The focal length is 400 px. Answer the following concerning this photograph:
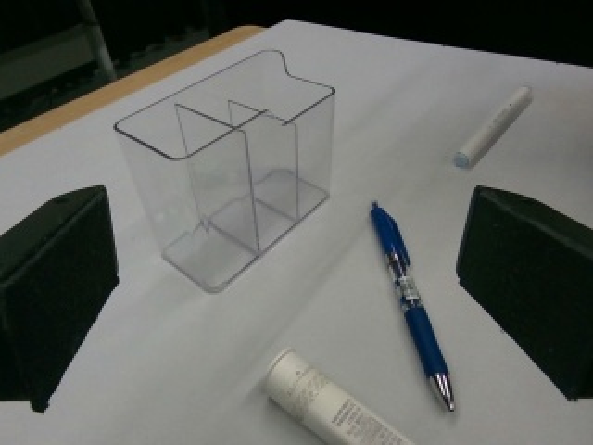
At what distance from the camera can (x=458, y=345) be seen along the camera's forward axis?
22.4 cm

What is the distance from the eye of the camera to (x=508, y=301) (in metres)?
0.09

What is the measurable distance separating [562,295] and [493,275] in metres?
0.02

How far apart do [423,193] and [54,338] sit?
0.949 feet

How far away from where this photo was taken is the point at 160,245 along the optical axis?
263 mm

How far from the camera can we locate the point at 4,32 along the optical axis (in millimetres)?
1598

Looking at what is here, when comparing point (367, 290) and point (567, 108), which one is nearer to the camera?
point (367, 290)

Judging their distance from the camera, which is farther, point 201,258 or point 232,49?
point 232,49

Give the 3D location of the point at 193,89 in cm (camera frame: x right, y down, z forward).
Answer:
(-6.3, -8.1, 24.0)

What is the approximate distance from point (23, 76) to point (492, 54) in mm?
1668

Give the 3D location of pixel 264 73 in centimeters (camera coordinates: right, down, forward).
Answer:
(-2.3, -10.5, 28.1)

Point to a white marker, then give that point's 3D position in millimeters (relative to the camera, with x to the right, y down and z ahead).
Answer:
(493, 127), at (170, -83, 364)

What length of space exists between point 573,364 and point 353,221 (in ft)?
0.74

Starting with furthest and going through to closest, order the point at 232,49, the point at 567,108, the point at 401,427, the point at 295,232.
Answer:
1. the point at 232,49
2. the point at 567,108
3. the point at 295,232
4. the point at 401,427

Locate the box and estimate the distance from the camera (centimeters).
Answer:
(232,206), 22.5 centimeters

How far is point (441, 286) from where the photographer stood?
254mm

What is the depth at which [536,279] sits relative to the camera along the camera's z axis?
80 mm

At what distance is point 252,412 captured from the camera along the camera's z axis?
198 mm

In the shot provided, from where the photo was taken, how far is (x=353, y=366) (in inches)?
8.49
